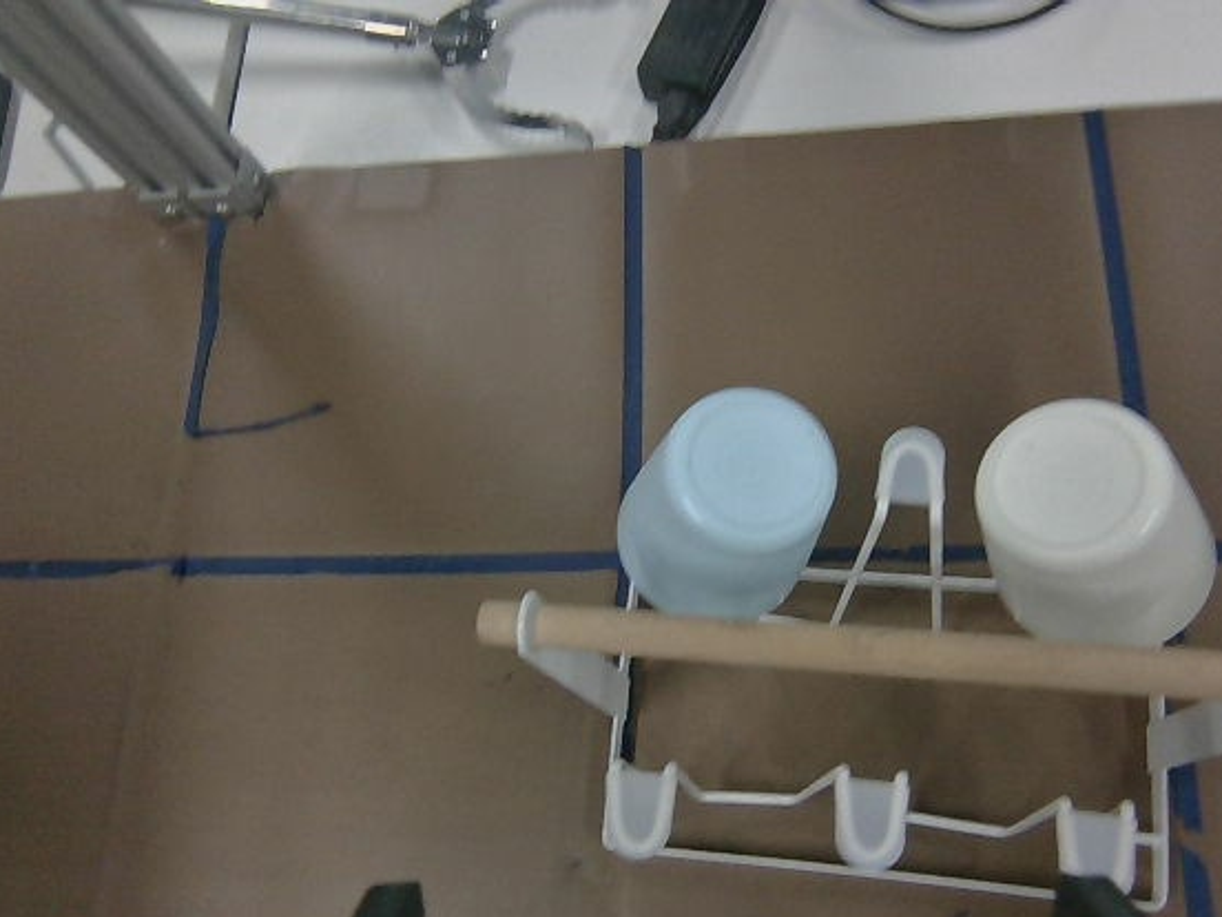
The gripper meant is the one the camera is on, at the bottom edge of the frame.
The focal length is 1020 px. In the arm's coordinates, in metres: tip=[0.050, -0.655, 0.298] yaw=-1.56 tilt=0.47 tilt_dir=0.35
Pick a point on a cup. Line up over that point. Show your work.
Cup: pixel (725, 510)
Going straight down, the gripper lands at: (809, 905)
Gap right in the image ~ -0.013 m
Gap up in the image ~ 0.119 m
Image right, in the arm's axes = (cos(yaw), sin(yaw)) = (cos(-1.56), sin(-1.56)) = (0.011, -1.000)
Image up, in the arm's axes = (-sin(yaw), cos(yaw)) = (1.000, 0.011)
Move = gap right * image right + gap up * image up = -0.013 * (0.011, -1.000) + 0.119 * (1.000, 0.011) = (0.119, 0.014) m
Goal = tip + move = (0.050, -0.655) + (0.119, 0.014) = (0.169, -0.641) m
Length of the move = sqrt(0.119**2 + 0.014**2) = 0.120 m
Lined up to begin with (within 0.02 m)? 0.120 >= 0.02, so no
